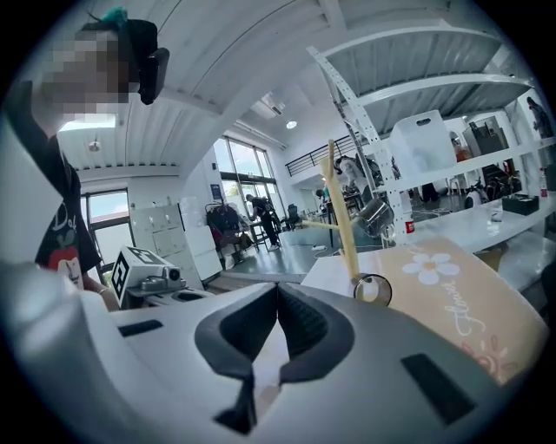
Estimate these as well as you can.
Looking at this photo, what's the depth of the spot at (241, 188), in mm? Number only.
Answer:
4302
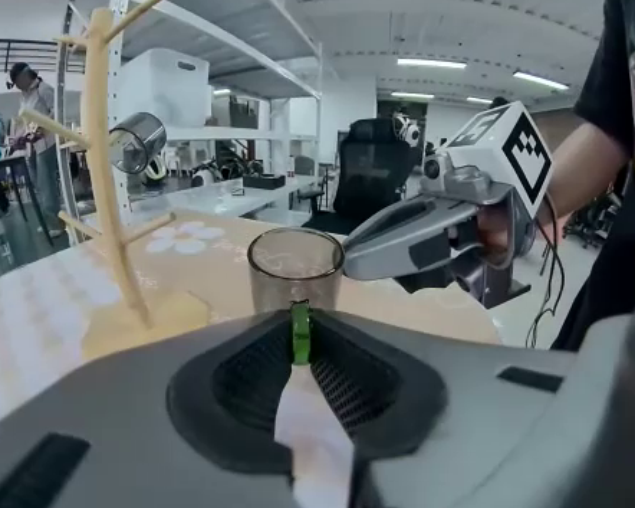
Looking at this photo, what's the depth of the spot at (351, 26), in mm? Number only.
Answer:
2102
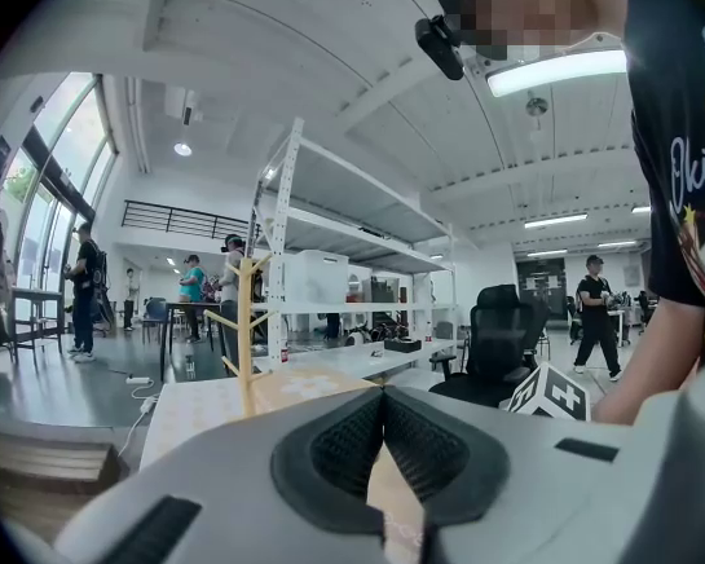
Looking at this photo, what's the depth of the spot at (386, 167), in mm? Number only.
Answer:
2153
